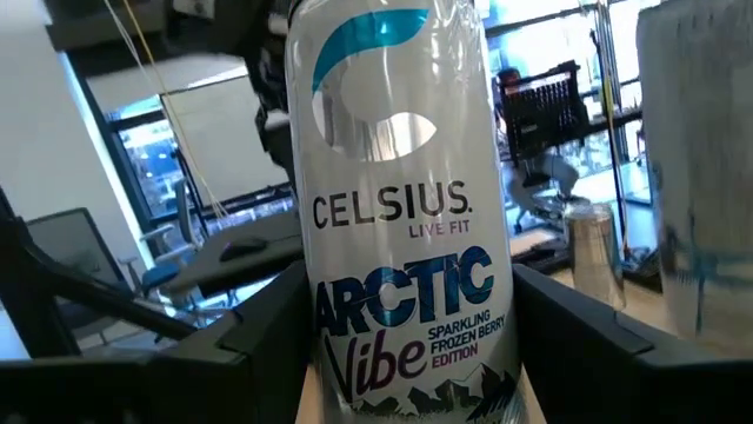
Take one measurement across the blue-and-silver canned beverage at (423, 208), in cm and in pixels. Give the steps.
True size: about 4.6 cm
Edges: (302, 222), (502, 200)
Size in the image = sqrt((502 - 302)^2 + (222 - 200)^2) = 201 px
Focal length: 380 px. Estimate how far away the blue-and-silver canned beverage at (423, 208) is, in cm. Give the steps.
Distance from the camera = focal length * true size / size in the image = 380 * 4.6 / 201 = 8.7 cm
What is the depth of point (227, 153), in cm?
306.5
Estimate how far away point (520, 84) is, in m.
2.12
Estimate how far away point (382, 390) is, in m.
0.08
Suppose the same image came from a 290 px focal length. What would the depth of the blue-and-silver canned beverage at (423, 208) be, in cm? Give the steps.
Distance from the camera = focal length * true size / size in the image = 290 * 4.6 / 201 = 6.6 cm
